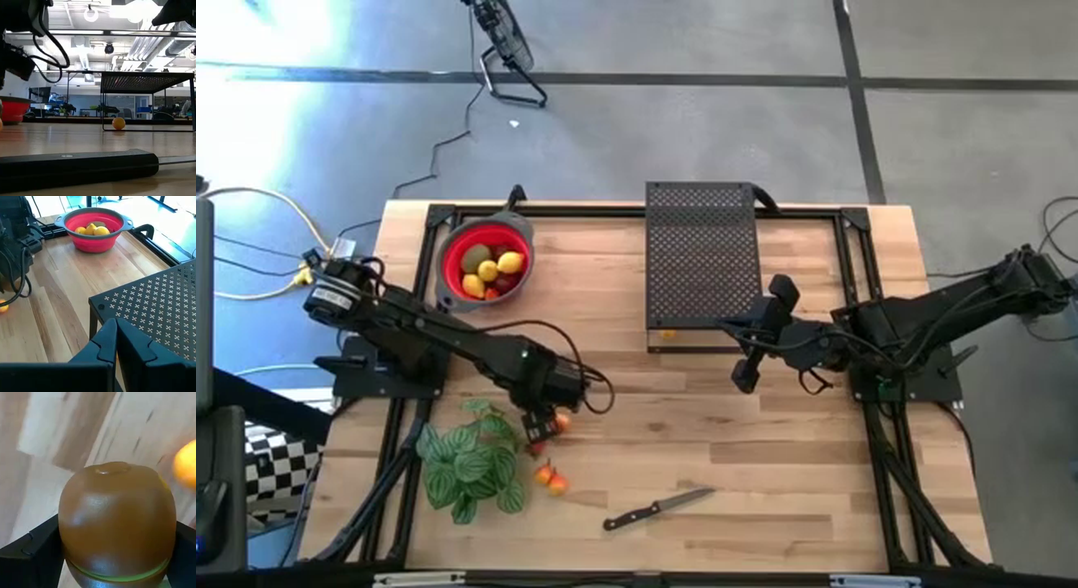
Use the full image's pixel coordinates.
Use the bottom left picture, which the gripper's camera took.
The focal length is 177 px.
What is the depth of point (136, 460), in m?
0.115
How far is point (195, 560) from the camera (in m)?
0.067
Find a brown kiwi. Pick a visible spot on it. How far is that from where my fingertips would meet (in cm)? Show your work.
Where the fingertips would meet: pixel (110, 522), depth ≈ 11.0 cm
Brown kiwi: pixel (117, 520), depth ≈ 6.4 cm
Forward = object depth - fingertip depth = 6.4 - 11.0 = -4.6 cm
Right of the fingertips ≈ -0.2 cm
Down from the fingertips ≈ -0.9 cm
Total distance = √(forward² + right² + down²) = √((-4.6)² + (-0.2)² + (-0.9)²) = 4.7 cm
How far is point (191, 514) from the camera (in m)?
0.130
